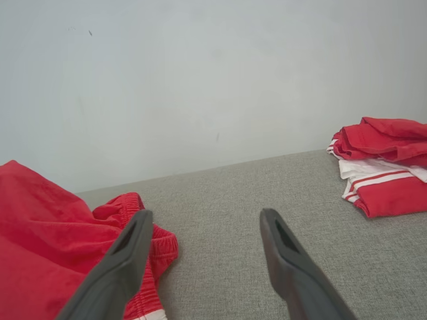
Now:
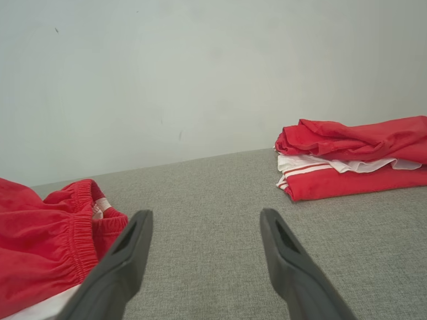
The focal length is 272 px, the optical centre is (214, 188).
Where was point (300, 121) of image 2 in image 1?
[363, 119]
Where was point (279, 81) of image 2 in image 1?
[328, 74]
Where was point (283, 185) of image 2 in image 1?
[351, 196]
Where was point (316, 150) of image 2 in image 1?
[391, 155]
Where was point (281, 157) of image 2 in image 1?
[342, 162]
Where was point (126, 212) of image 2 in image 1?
[169, 227]
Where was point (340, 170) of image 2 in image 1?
[425, 180]
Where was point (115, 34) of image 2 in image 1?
[149, 33]
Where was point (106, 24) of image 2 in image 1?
[140, 23]
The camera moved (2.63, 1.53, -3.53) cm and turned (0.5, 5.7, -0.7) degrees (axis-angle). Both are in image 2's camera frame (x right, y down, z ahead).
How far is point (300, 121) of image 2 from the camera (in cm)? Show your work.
In image 1: (363, 119)
Lens distortion: small
With the camera's turn undone = (363, 119) rotated by (-0.5, -5.7, 0.7) degrees = (330, 126)
Shift in x = 330 - 300 = 30 px
Pixels from centre = 330 - 214 = 116 px
Depth = (focal length × move right - pixels from centre × move ahead) / shift = (272 × 2.63 - 116 × (-3.53)) / 30 = (715.36 - (-409.48)) / 30 = 1124.84 / 30 = 37.5 cm
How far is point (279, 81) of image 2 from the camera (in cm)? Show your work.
In image 1: (328, 74)
Lens distortion: small
With the camera's turn undone = (328, 74) rotated by (-0.5, -5.7, 0.7) degrees = (298, 82)
Shift in x = 298 - 279 = 19 px
Pixels from centre = 298 - 214 = 84 px
Depth = (focal length × move right - pixels from centre × move ahead) / shift = (272 × 2.63 - 84 × (-3.53)) / 19 = (715.36 - (-296.52)) / 19 = 1011.88 / 19 = 53.3 cm
